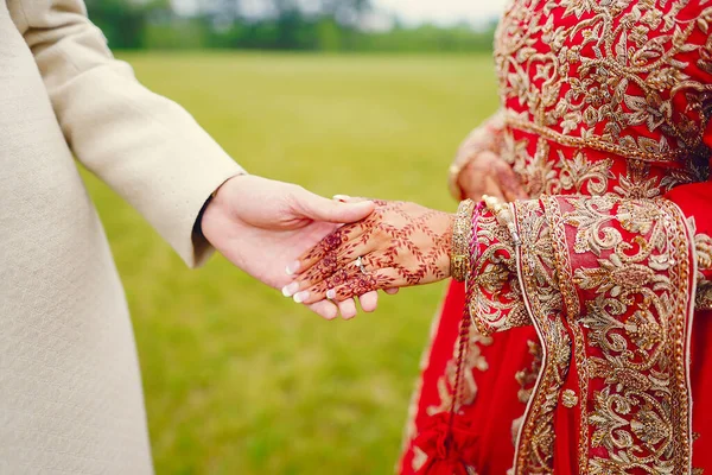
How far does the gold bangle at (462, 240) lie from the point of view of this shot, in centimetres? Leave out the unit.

52.5

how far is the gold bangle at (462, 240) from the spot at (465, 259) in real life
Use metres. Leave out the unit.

0.015

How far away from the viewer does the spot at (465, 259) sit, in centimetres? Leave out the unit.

52.2

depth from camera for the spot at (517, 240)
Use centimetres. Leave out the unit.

49.7

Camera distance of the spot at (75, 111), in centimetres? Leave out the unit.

58.2

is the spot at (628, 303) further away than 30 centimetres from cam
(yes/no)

Yes

